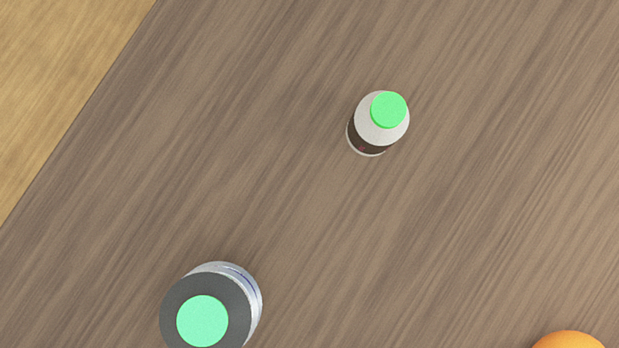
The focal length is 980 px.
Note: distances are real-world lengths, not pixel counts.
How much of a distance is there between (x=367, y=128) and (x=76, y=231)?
299 mm

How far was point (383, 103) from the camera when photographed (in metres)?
0.826

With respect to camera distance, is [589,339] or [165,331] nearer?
[165,331]

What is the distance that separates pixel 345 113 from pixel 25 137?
91.1cm

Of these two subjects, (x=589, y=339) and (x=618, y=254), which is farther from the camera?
(x=618, y=254)

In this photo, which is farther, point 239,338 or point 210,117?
point 210,117

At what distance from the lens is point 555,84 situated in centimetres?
97.7

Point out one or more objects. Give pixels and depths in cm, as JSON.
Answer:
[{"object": "bottle", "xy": [377, 123], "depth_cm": 82.7}]

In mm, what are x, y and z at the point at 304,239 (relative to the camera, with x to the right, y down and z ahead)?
(-5, 63, 948)

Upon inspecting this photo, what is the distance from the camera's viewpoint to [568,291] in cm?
95.7

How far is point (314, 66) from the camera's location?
0.966 meters

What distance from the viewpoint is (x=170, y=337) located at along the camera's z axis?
0.612 meters

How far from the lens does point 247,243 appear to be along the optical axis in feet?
3.100

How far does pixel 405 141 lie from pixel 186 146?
213mm

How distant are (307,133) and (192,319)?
0.400m

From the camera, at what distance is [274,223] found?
3.111 ft

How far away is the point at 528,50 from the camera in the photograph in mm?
979

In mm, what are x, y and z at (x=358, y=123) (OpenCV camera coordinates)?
(43, -44, 862)
